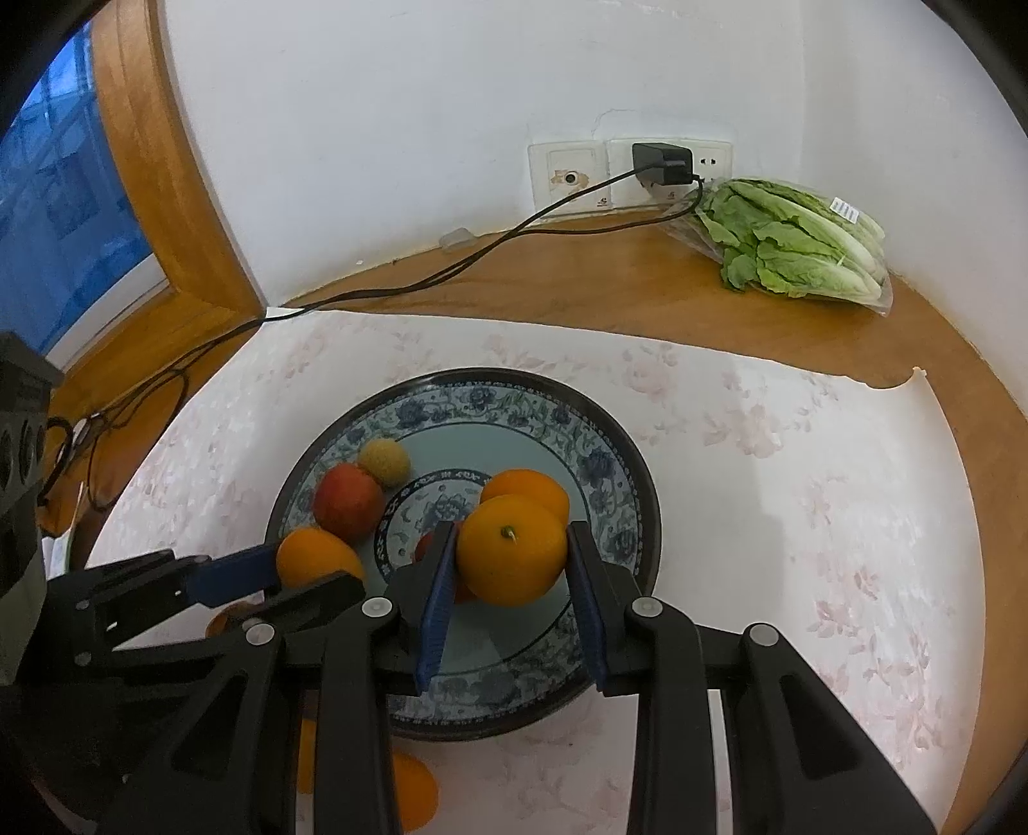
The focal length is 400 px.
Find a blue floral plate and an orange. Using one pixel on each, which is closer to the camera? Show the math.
Blue floral plate: pixel (469, 424), depth ≈ 20.3 cm
Orange: pixel (512, 546), depth ≈ 9.8 cm
Comparison: 9.8 < 20.3
Answer: orange
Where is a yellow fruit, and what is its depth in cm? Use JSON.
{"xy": [308, 555], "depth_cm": 13.3}
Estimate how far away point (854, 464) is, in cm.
15.3
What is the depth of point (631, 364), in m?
0.227
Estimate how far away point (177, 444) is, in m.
0.243
